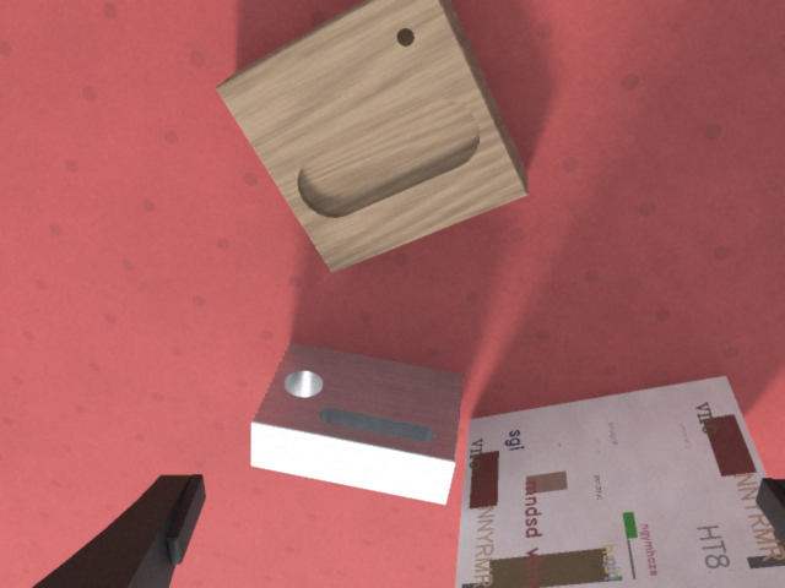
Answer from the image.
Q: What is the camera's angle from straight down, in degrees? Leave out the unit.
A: 33
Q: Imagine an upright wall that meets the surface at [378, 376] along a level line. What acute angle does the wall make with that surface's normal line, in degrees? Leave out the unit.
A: 90
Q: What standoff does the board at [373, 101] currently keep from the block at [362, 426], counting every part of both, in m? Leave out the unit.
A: 0.05
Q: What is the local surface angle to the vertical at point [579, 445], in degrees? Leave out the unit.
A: 0
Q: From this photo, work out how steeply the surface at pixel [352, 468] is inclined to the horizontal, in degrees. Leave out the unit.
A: 0
